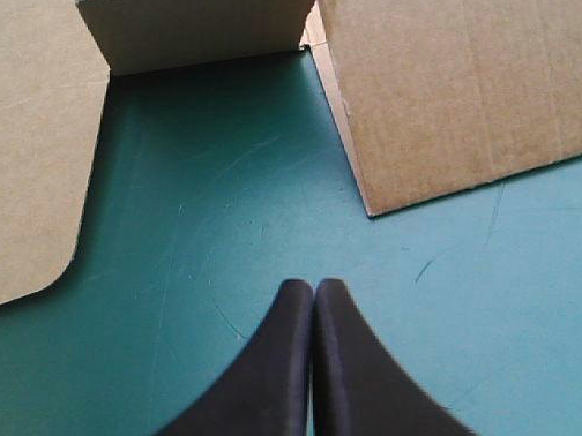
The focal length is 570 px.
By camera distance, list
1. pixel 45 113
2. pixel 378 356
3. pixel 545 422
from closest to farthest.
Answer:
pixel 378 356, pixel 545 422, pixel 45 113

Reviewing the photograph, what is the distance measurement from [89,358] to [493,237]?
0.175 metres

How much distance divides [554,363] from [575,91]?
0.111m

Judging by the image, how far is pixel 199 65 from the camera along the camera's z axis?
29.6cm

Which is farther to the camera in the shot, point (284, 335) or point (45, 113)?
point (45, 113)

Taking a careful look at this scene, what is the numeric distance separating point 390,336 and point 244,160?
105 millimetres

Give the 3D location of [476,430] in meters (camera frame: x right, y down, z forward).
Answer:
(0.068, 0.077, 0.216)

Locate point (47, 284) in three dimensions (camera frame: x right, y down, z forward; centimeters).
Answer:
(-10.6, 2.9, 25.7)

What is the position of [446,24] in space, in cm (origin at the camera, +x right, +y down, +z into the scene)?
(6.3, -7.8, 22.5)

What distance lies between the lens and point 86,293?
25.5 cm

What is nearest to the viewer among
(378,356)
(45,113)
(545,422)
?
(378,356)

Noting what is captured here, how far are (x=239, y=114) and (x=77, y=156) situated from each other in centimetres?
7.9

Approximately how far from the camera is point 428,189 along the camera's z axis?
0.811 ft

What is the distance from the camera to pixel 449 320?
0.759 ft

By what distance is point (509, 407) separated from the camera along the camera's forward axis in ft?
0.712

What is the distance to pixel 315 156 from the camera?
0.267 m

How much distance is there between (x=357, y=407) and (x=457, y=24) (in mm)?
191

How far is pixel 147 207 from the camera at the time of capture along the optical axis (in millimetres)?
268

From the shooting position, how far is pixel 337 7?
222mm

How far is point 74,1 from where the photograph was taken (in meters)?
0.313

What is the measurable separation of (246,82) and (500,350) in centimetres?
17.1
